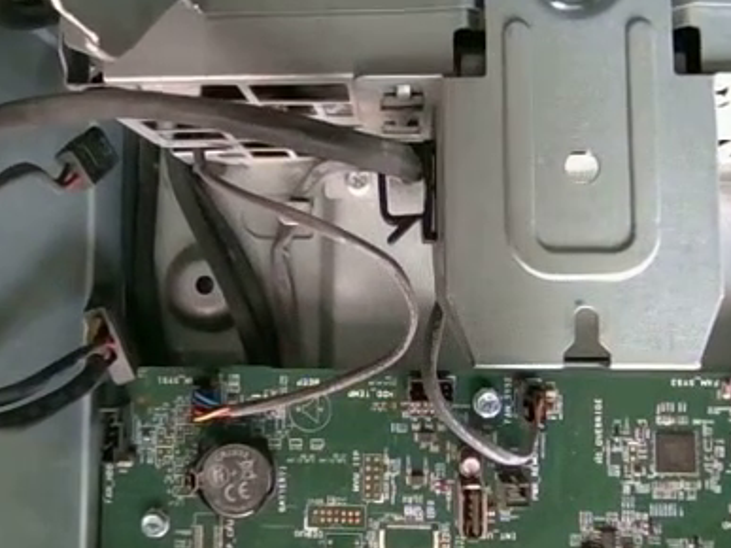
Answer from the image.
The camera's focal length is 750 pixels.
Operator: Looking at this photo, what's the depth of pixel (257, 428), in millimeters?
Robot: 213 millimeters.
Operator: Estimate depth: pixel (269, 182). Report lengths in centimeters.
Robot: Around 23.0 centimeters.
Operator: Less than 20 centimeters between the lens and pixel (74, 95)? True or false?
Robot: True
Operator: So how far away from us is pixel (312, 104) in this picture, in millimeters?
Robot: It's 150 millimeters away.
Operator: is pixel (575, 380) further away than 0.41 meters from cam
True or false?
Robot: False
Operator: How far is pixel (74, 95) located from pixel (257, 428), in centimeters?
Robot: Best guess: 12.3 centimeters.
